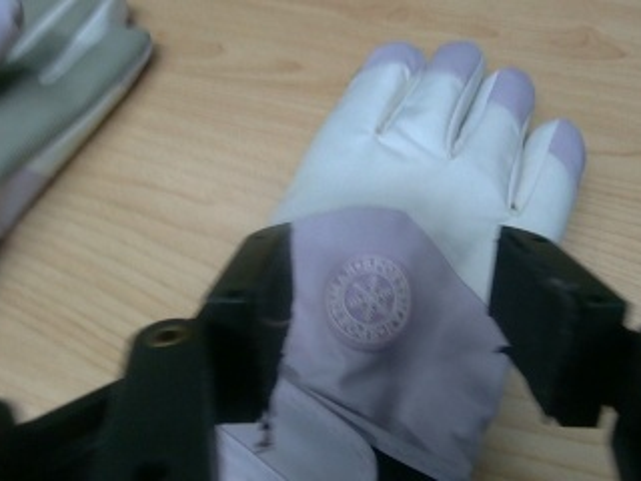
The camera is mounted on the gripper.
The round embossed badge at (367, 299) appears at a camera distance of thirteen centimetres.
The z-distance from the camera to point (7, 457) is five centimetres.
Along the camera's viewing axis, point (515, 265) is eight centimetres out.
